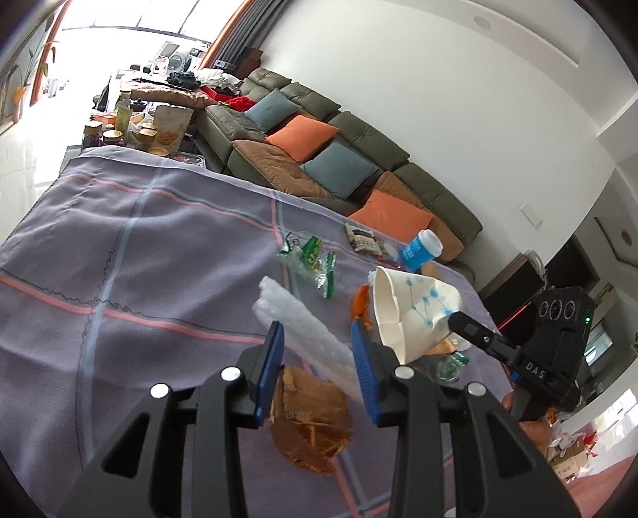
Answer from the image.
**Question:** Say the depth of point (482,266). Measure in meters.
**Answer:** 1.495

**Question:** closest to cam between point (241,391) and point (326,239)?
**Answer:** point (241,391)

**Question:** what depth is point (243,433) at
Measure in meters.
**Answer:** 0.122

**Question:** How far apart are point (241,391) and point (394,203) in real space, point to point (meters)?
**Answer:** 1.476

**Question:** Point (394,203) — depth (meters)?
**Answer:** 1.407

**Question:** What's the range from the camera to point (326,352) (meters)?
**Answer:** 0.149

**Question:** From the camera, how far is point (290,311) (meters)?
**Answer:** 0.153

